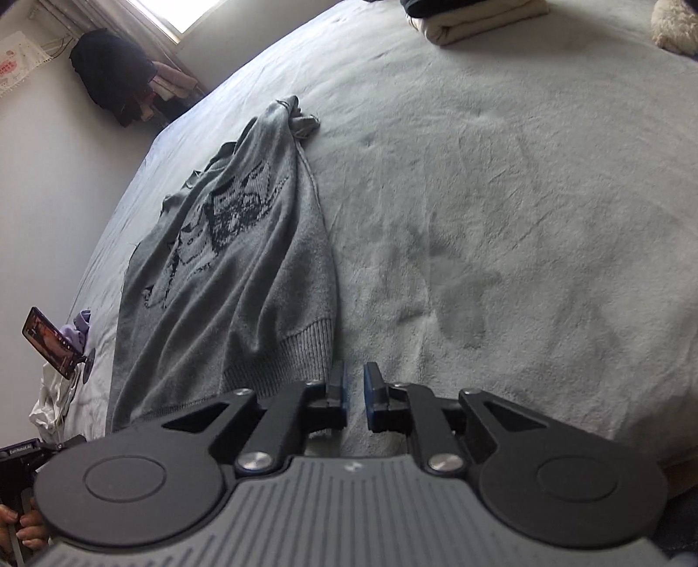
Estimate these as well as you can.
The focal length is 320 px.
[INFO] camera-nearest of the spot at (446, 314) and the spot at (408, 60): The spot at (446, 314)
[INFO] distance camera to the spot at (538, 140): 180mm
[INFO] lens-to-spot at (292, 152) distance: 332mm
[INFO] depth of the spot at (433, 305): 175mm
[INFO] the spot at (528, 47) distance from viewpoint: 232mm
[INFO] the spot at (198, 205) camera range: 435mm
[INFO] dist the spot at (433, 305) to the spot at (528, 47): 312mm
